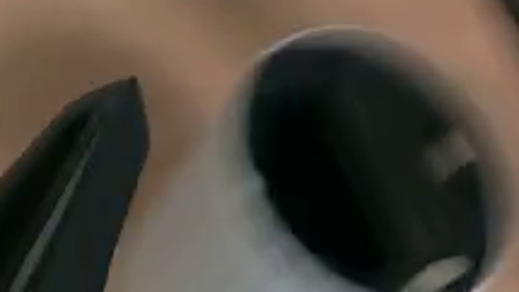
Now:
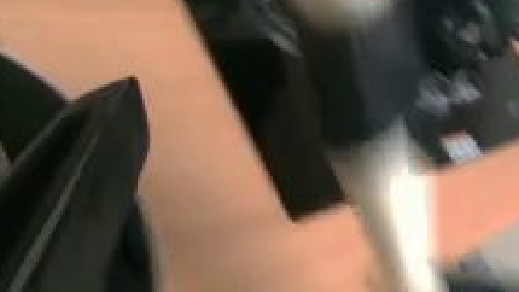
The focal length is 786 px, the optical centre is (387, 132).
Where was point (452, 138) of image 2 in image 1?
out of view
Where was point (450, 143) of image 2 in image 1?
out of view
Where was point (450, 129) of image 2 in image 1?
out of view
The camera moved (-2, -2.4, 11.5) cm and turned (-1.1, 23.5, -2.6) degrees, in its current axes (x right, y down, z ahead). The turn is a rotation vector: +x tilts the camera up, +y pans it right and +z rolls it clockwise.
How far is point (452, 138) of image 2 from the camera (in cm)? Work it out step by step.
Match in image 1: out of view, so can't triangulate
Estimated depth ~ 83.5 cm
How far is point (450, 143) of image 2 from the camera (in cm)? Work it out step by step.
Match in image 1: out of view, so can't triangulate
Estimated depth ~ 82.8 cm
